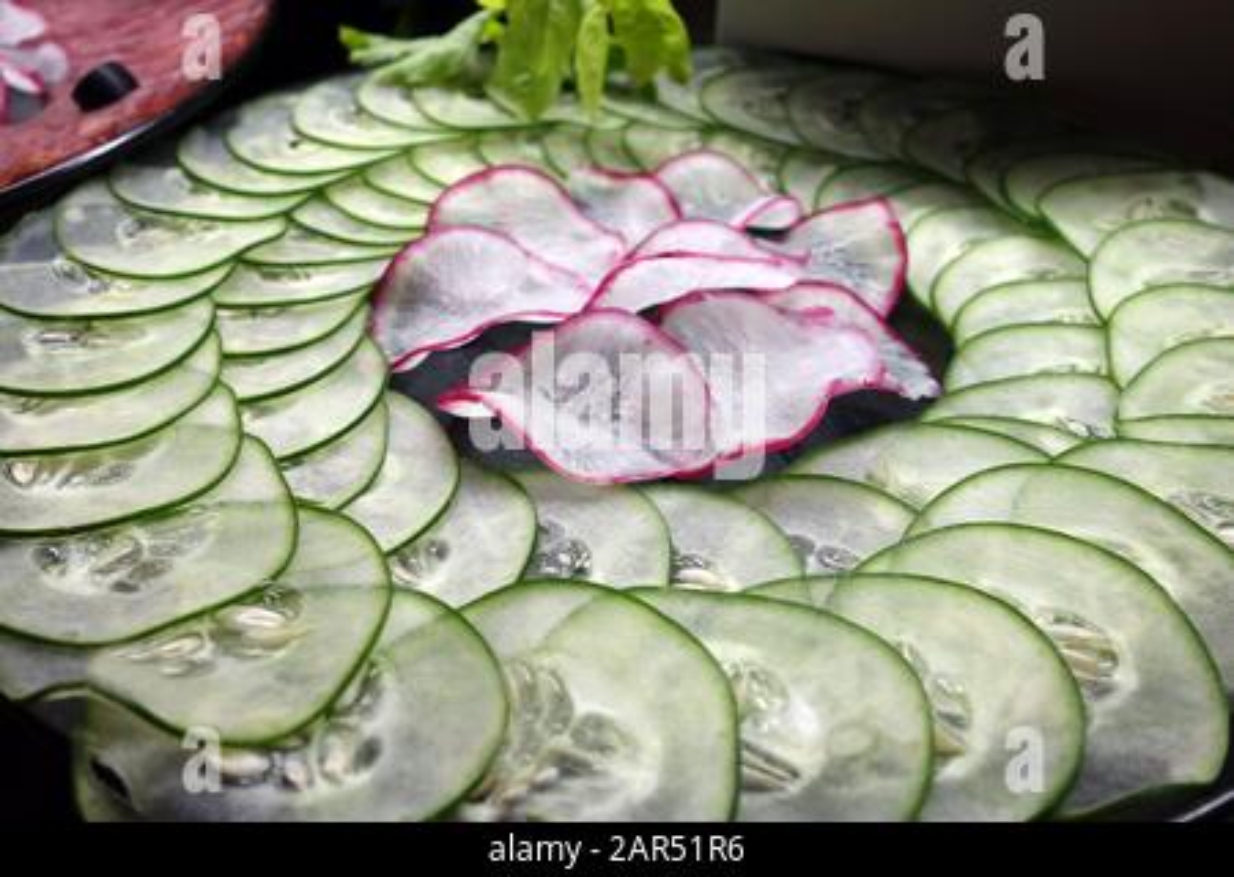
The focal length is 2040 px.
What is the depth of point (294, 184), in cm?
39.4
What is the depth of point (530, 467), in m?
0.32
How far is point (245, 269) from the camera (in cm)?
36.4
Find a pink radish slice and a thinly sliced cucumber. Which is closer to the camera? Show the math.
Pink radish slice: pixel (596, 398), depth ≈ 32.9 cm
Thinly sliced cucumber: pixel (341, 752), depth ≈ 26.7 cm
Depths: 26.7 < 32.9
Closer: thinly sliced cucumber
